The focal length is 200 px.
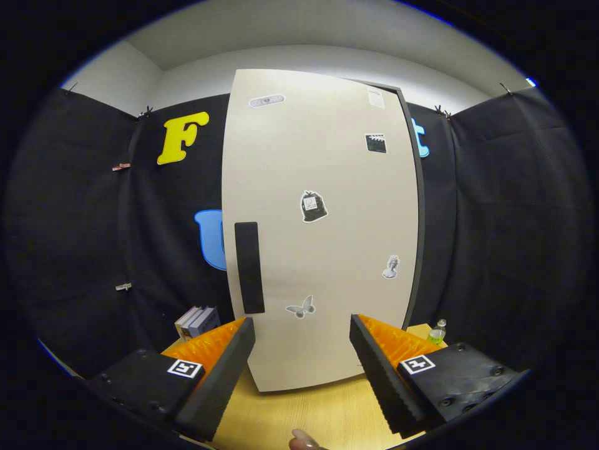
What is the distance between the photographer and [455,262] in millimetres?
855

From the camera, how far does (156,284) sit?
728 mm

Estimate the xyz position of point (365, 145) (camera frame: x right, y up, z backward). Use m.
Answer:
(0.107, 0.148, -0.297)

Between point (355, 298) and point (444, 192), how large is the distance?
37.51 inches

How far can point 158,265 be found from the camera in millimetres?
735

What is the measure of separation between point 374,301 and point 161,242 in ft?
2.735

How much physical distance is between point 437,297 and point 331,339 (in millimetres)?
956

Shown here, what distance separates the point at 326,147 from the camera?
0.921ft

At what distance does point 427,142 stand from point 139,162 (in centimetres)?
149.4

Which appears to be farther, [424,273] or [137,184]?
[424,273]

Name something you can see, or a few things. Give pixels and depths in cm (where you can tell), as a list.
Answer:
- long dark handle (249, 267)
- wooden table (296, 419)
- butterfly (302, 310)
- small bottle (438, 333): 46.3 cm

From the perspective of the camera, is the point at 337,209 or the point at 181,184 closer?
the point at 337,209

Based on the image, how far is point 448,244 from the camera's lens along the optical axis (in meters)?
0.884

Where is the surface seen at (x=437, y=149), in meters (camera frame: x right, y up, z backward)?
(0.759, 0.490, -0.876)

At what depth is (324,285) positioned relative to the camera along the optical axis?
0.960ft

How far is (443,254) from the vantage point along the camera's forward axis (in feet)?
2.908

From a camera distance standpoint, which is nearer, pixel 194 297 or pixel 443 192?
pixel 194 297

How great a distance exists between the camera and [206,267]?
2.511 feet
